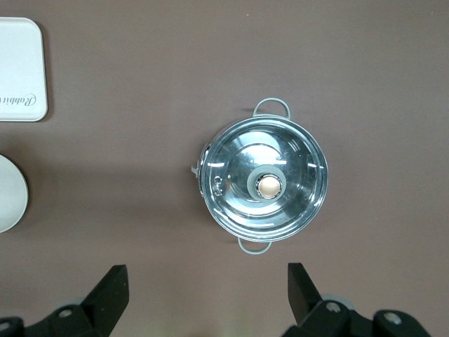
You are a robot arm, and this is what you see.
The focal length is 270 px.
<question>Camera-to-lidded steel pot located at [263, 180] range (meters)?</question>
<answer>0.462 meters</answer>
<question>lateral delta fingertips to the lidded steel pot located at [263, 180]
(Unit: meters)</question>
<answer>Right 0.077 meters</answer>
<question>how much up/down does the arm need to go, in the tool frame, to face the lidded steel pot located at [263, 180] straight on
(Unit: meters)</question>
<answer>Up 0.007 meters</answer>
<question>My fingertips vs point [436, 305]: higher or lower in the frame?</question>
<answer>Higher</answer>
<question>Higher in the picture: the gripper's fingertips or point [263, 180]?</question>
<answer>Point [263, 180]</answer>
